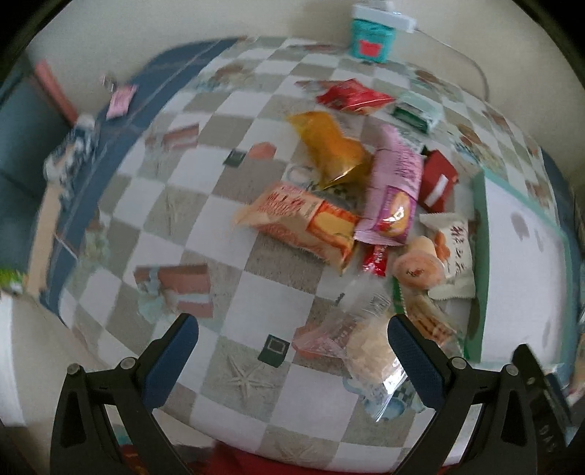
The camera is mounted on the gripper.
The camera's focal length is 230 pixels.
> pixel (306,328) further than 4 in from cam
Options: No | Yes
Yes
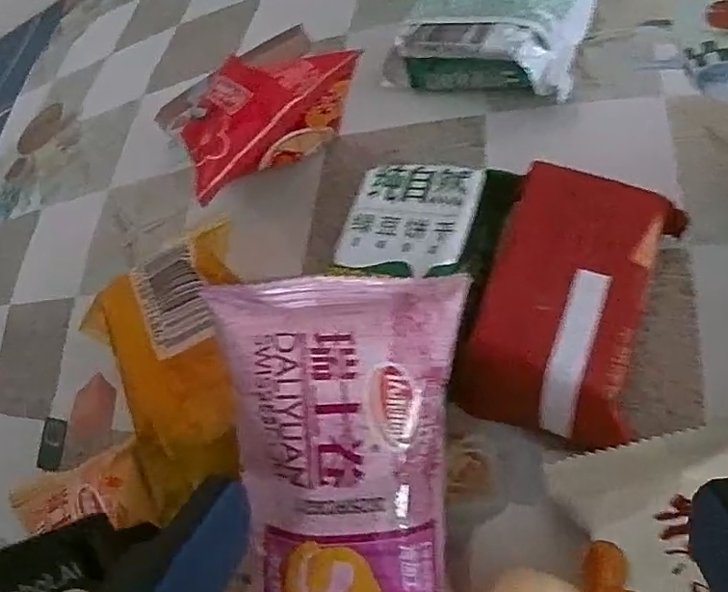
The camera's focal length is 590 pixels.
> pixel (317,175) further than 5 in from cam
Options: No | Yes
Yes
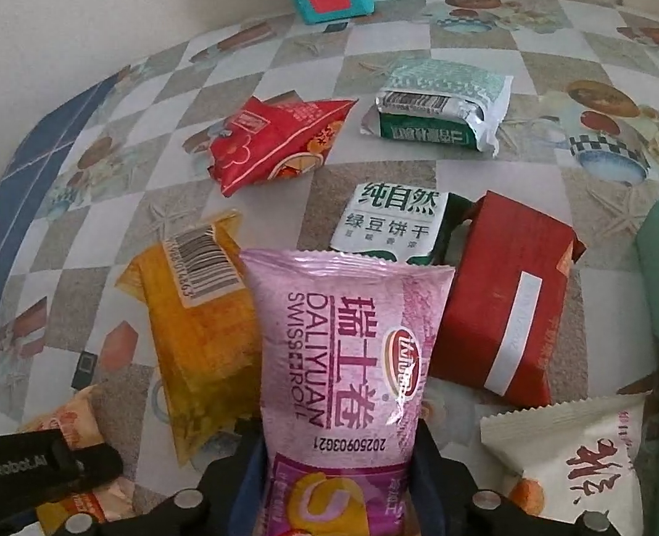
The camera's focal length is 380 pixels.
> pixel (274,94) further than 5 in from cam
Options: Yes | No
Yes
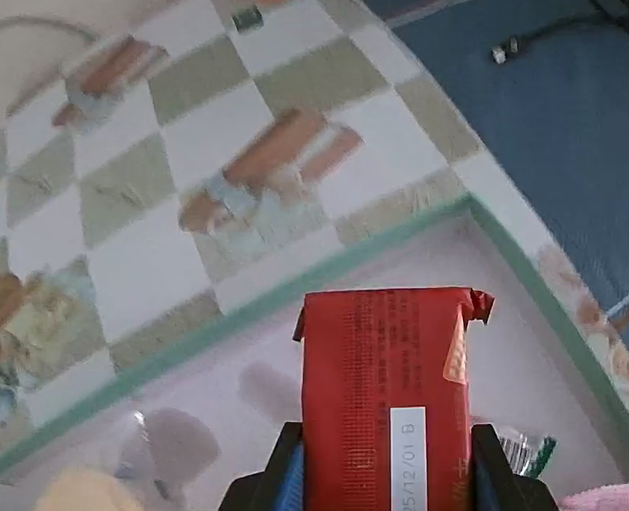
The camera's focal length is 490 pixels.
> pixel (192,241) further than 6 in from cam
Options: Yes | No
Yes
